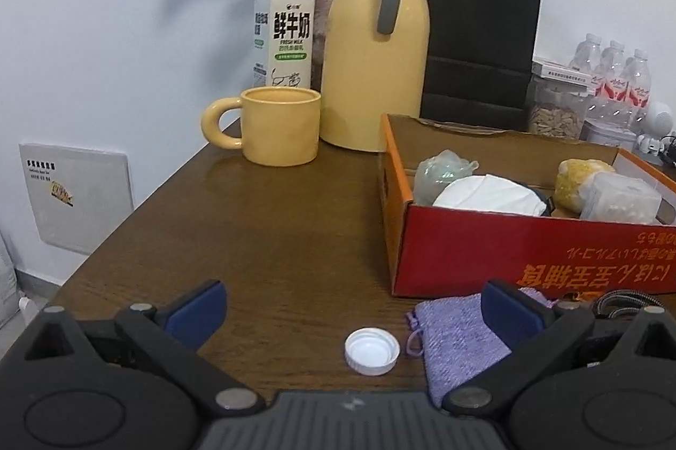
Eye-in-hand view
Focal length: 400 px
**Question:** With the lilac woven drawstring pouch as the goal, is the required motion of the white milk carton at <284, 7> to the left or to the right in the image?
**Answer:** right

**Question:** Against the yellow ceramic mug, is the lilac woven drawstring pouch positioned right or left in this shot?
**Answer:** right

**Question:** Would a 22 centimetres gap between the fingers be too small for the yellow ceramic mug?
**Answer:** no

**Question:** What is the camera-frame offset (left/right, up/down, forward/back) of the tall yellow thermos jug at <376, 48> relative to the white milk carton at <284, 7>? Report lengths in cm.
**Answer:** right 12.9, down 9.1, back 6.5

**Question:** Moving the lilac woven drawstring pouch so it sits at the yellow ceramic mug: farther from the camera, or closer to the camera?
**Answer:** farther

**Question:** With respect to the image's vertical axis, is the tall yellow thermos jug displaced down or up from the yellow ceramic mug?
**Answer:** up

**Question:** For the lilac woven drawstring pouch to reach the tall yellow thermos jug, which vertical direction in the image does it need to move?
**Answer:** up

